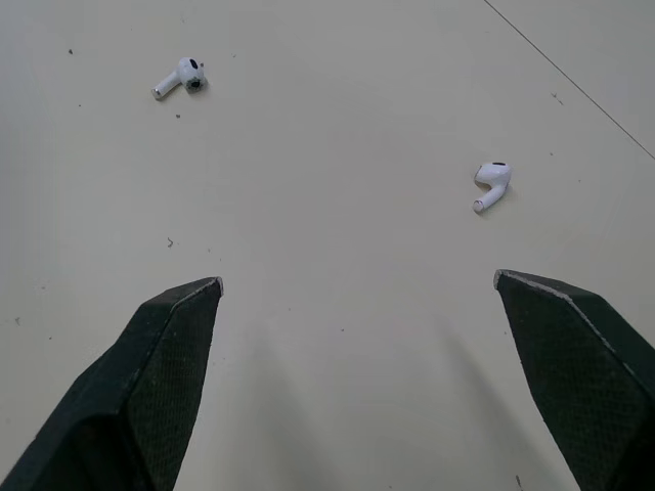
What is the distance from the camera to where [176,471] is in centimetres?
7.1

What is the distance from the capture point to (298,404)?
0.439ft

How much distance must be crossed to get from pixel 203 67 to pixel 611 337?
23.5 cm

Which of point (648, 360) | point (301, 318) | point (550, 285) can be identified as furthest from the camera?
point (301, 318)

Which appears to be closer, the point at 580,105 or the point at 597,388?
the point at 597,388

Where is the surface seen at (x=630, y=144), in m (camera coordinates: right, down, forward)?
(0.177, -0.060, 0.230)

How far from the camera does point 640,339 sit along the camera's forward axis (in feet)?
0.213

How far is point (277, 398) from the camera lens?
132 mm

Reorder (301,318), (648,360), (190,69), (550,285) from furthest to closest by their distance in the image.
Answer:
(190,69) > (301,318) > (550,285) > (648,360)

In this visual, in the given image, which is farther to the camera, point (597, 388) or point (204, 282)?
point (204, 282)

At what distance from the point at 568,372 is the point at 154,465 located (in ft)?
0.244

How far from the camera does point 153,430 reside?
0.209 feet

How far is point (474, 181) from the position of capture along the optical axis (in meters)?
0.206

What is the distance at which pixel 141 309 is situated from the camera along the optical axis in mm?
74

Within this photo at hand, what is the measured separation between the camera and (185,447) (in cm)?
7.7

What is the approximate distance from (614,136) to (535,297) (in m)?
0.208

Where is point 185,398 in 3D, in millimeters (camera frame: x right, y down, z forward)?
(-28, 30, 77)

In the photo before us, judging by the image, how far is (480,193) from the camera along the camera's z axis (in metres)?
0.202

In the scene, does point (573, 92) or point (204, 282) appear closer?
point (204, 282)

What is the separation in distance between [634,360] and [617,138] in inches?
8.89

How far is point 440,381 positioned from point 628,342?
8.3cm

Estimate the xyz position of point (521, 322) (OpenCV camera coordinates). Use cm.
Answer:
(4.4, 1.8, 9.1)

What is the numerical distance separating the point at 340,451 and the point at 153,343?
0.088m
